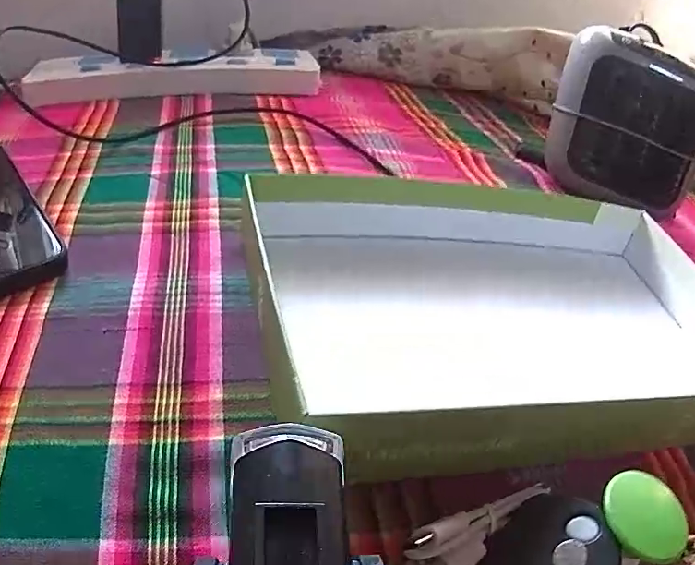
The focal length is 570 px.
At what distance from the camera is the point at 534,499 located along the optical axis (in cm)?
16.4

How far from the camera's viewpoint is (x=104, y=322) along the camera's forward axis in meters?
0.218

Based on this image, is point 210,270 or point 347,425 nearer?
point 347,425

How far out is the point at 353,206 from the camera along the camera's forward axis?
0.281 m

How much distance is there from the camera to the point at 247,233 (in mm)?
244

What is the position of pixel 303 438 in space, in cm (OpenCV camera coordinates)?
(-1.0, 3.5, 12.4)

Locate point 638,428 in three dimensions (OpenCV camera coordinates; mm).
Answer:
(112, 49, 192)

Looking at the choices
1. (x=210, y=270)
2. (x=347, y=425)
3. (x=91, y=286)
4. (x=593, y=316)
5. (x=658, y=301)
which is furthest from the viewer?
(x=658, y=301)

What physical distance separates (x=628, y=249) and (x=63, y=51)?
547 millimetres

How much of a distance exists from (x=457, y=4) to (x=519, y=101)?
0.128 metres

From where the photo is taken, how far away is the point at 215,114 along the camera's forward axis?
1.336 feet

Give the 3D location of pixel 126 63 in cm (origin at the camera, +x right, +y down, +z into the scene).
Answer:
(-18.1, -20.2, 44.8)

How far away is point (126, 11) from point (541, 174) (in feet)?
1.174

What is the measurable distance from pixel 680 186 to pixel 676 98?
6.8 cm

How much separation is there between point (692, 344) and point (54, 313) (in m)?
0.324

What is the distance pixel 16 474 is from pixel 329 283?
15.3 cm

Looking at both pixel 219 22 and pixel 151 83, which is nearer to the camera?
pixel 151 83

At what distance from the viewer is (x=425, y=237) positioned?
0.299 m

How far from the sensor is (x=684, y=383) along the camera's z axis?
252mm

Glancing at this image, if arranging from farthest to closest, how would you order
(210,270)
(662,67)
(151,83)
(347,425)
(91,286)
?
(151,83)
(662,67)
(210,270)
(91,286)
(347,425)

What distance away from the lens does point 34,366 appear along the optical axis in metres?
0.193

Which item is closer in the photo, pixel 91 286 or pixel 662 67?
pixel 91 286

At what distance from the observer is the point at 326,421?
151 mm
